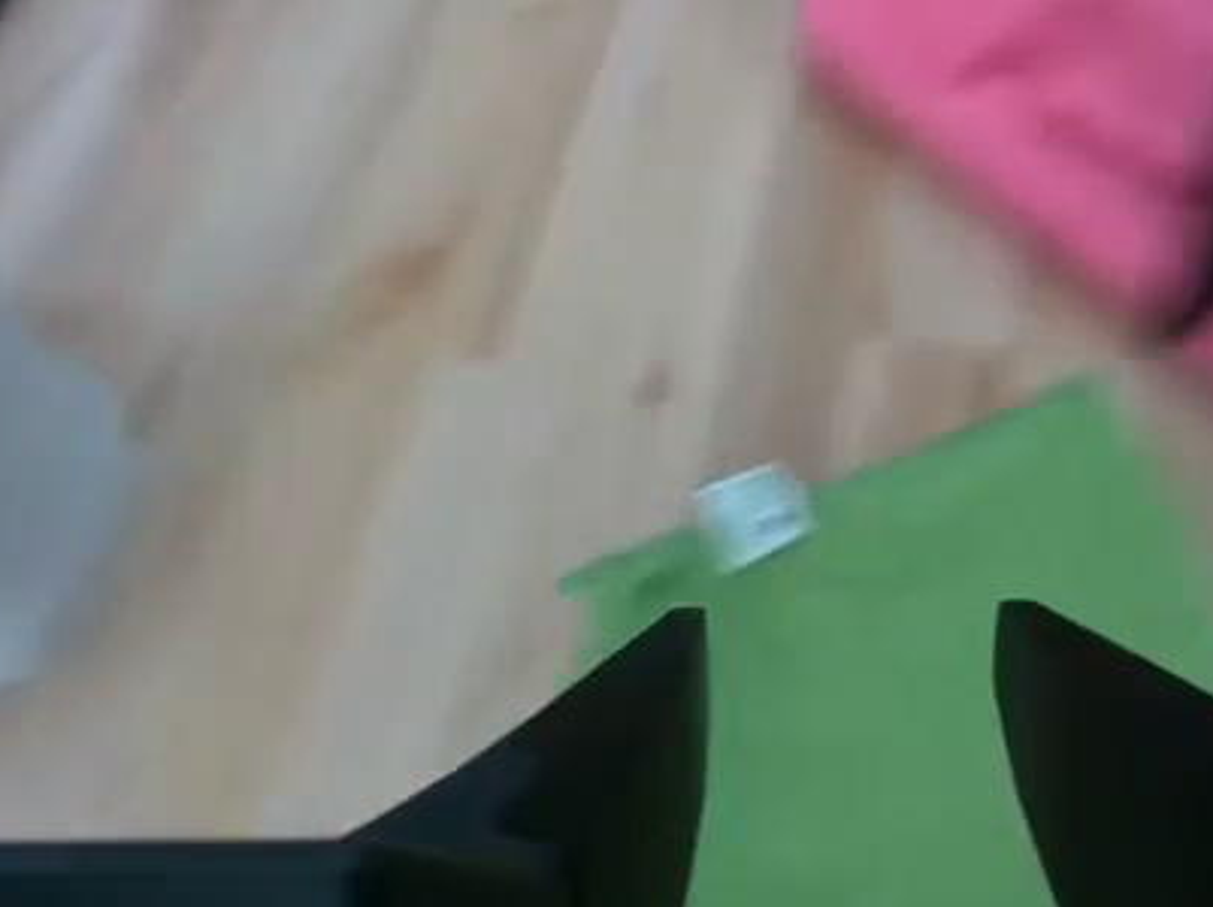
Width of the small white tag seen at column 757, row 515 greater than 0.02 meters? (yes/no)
yes
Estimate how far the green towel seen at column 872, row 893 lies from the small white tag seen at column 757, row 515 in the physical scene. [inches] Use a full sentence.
The distance separating the small white tag seen at column 757, row 515 and the green towel seen at column 872, row 893 is roughly 3.9 inches.
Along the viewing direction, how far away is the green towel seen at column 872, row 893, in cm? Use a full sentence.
Relative to the camera, the green towel seen at column 872, row 893 sits at a depth of 23.3 centimeters.
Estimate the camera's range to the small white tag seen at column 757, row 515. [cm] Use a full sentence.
The distance between the lens and the small white tag seen at column 757, row 515 is 26.6 centimeters.
